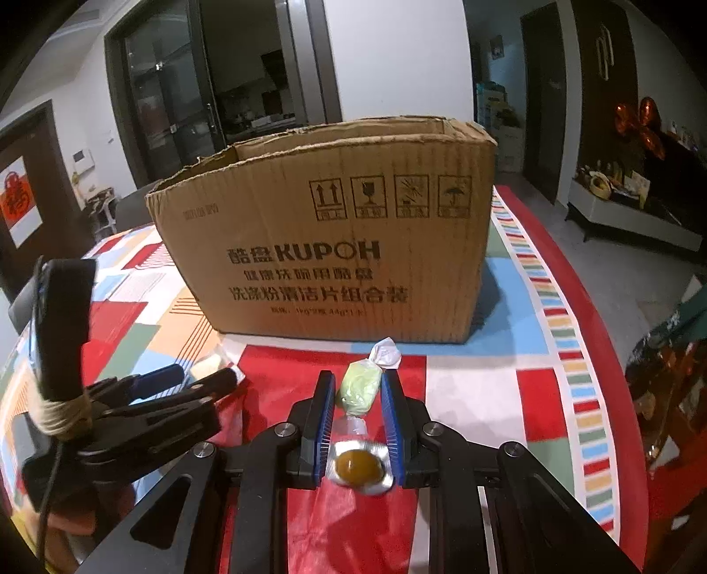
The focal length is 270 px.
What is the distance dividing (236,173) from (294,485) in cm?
14.7

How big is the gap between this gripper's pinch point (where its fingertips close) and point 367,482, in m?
0.07

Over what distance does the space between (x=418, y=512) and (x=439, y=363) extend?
10.9 centimetres

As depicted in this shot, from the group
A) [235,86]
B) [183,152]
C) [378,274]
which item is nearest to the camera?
[378,274]

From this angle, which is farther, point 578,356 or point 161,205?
point 578,356

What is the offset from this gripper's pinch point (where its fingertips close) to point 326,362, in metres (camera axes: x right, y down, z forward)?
(-0.026, 0.009, 0.080)

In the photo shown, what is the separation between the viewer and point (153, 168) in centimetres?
134.9

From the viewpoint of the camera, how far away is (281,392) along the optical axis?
7.58 inches

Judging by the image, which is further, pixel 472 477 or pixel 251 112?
pixel 251 112

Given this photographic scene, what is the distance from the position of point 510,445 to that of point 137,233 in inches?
36.59

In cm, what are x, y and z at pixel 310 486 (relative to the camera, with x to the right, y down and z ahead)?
(-1.3, 5.2, 6.4)

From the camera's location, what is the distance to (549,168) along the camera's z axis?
6.324ft

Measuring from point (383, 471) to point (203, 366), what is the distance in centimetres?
17.9

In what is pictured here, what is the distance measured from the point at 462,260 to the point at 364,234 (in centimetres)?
5.7

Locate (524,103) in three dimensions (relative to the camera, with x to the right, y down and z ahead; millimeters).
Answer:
(1915, -2307, 2047)

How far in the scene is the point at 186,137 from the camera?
3.951 ft

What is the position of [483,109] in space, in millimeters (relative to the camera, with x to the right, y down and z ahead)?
(1641, -2556, 2610)

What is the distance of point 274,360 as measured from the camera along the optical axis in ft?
0.71

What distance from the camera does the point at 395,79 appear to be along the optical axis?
0.85 m

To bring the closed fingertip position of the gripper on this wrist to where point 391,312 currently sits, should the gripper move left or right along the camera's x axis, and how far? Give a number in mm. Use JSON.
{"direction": "right", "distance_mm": 22}

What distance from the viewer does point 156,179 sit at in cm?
141.4

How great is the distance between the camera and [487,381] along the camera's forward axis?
0.18 metres

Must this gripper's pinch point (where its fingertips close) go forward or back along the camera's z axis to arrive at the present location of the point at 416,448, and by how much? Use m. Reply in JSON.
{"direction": "back", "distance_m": 0.058}

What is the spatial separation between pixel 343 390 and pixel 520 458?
3.12 inches

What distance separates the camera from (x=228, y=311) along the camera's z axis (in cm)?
21.3

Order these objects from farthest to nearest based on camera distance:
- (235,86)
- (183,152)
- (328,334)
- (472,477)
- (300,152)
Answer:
(235,86)
(183,152)
(328,334)
(300,152)
(472,477)
